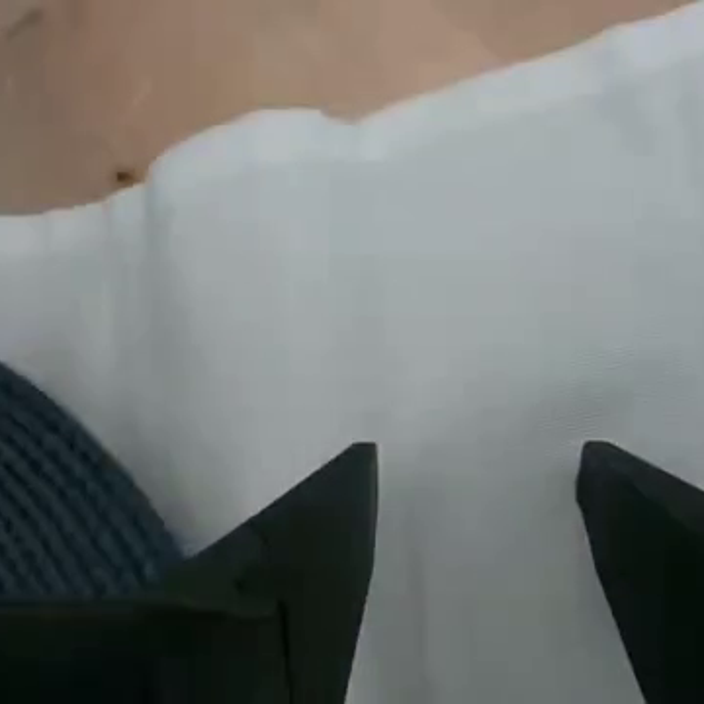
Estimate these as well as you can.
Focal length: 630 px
Work out how much the end effector should move sideways and vertically to point at the cloth at pixel (669,245).
0.038 metres to the right and 0.033 metres up.

For this image, determine the depth of the cloth at pixel (669,245).
0.120 metres.

